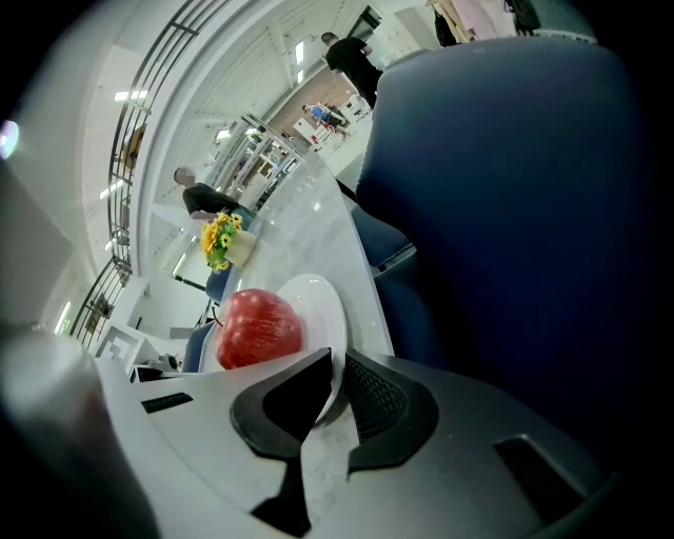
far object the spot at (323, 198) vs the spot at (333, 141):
spot at (333, 141)
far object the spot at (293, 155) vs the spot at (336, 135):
spot at (336, 135)
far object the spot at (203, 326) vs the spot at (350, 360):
spot at (203, 326)
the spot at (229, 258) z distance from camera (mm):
461
